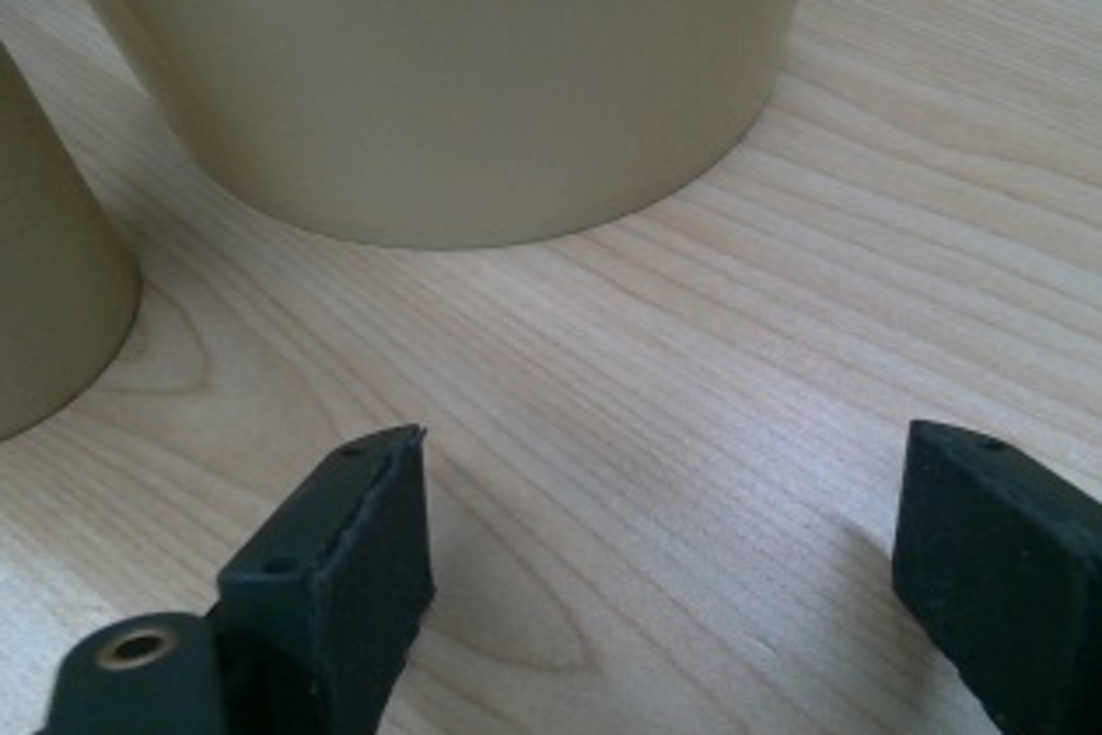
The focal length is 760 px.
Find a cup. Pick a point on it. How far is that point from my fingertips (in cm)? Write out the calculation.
Where the fingertips would meet: at (660, 463), depth ≈ 11.2 cm
Cup: at (428, 124), depth ≈ 11.4 cm
Forward = object depth − fingertip depth = 11.4 − 11.2 = 0.2 cm
Right of the fingertips ≈ -3.5 cm
Down from the fingertips ≈ -5.1 cm
Distance = √(forward² + right² + down²) = √(0.2² + (-3.5)² + (-5.1)²) = 6.2 cm
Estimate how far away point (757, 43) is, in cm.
13.4
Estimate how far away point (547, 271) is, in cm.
13.4
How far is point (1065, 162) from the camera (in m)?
0.148
